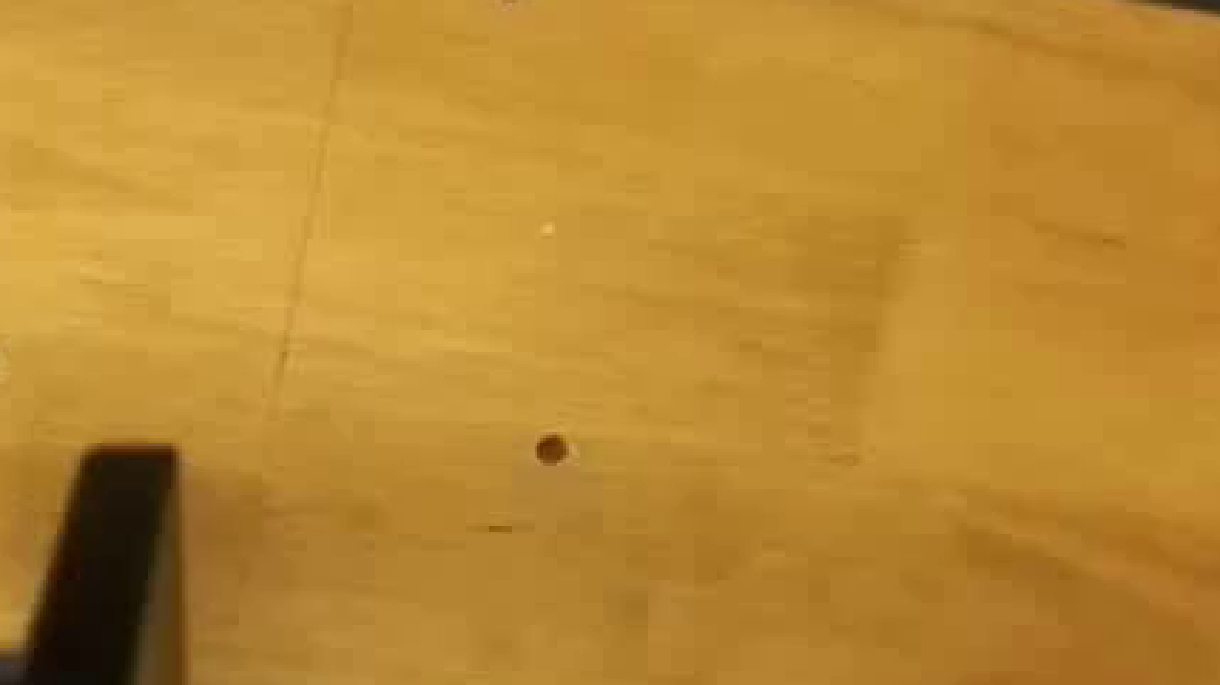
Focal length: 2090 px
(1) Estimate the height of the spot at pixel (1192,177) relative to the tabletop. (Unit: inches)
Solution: Its height is 0.0 inches.
